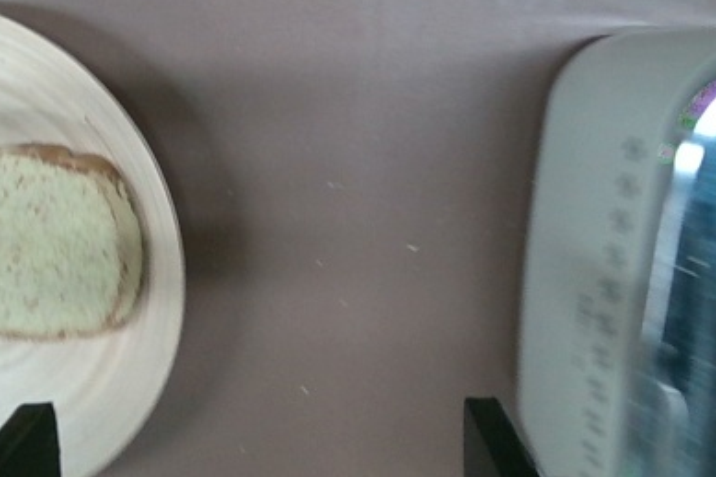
Which side should I shove the chrome-topped toaster from, right or left, so it slides out of the frame across the closer side edge? left
Would you need to subtract from the chrome-topped toaster's x-coordinate to reach the centre's x? yes
